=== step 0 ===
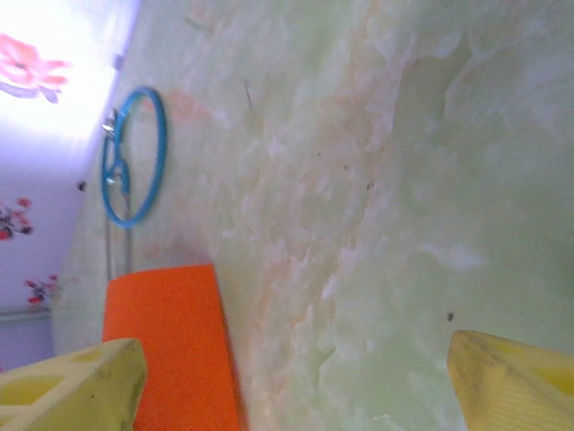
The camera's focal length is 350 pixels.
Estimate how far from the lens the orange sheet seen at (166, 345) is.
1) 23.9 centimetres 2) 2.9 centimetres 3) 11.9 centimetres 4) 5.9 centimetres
1) 23.9 centimetres

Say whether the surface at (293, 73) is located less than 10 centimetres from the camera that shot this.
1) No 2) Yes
1) No

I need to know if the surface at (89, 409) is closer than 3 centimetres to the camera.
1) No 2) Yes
1) No

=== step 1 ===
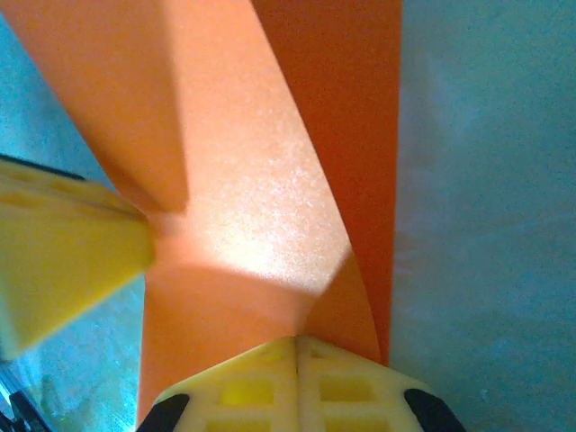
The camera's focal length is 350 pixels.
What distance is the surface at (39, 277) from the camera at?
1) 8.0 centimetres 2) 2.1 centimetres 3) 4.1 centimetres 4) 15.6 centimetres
1) 8.0 centimetres

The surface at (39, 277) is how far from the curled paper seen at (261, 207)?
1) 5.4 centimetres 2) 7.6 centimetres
1) 5.4 centimetres

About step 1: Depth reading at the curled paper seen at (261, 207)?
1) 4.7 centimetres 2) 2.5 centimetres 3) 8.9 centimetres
3) 8.9 centimetres

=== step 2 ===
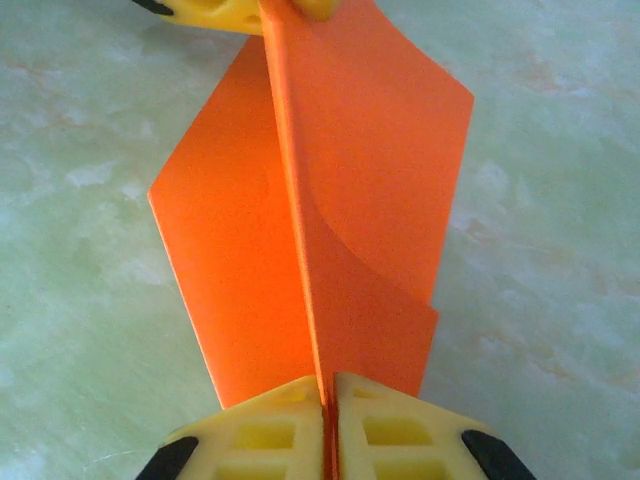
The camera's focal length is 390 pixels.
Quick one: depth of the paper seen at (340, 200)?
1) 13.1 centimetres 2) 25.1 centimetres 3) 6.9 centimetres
1) 13.1 centimetres

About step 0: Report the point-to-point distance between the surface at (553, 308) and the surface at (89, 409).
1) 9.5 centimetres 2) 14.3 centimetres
2) 14.3 centimetres

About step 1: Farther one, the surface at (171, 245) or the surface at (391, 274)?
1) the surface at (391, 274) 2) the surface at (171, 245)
2) the surface at (171, 245)

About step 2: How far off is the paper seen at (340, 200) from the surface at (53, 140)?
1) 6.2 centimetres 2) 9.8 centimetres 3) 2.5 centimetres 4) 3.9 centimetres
2) 9.8 centimetres

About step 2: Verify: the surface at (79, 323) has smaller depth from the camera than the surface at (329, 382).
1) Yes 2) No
2) No

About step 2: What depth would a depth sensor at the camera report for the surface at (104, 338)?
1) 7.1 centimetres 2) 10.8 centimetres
2) 10.8 centimetres

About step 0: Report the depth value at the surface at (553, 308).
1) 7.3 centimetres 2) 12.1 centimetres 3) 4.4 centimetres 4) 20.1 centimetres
2) 12.1 centimetres

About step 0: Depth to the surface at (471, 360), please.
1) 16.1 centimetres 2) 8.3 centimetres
2) 8.3 centimetres

